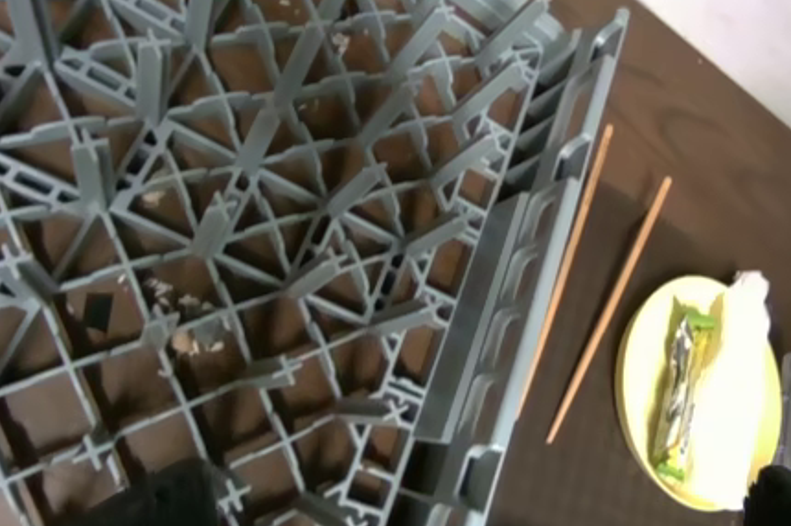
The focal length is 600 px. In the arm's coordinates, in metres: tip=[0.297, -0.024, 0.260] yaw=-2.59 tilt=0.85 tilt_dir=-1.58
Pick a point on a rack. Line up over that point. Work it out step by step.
Rack: pixel (258, 227)
Where the gripper would land: (223, 442)
Error right in the picture ≈ 0.004 m
Error up in the picture ≈ 0.115 m
Picture right, in the arm's axes = (cos(yaw), sin(yaw)) = (cos(-2.59), sin(-2.59)) = (-0.852, -0.524)
Picture up, in the arm's axes = (-sin(yaw), cos(yaw)) = (0.524, -0.852)
Move = error right * picture right + error up * picture up = 0.004 * (-0.852, -0.524) + 0.115 * (0.524, -0.852) = (0.057, -0.100) m
Goal = tip + move = (0.297, -0.024) + (0.057, -0.100) = (0.354, -0.124) m
Length of the move = sqrt(0.057^2 + (-0.100)^2) = 0.115 m
Lined up already (within 0.02 m)? 0.115 >= 0.02, so no
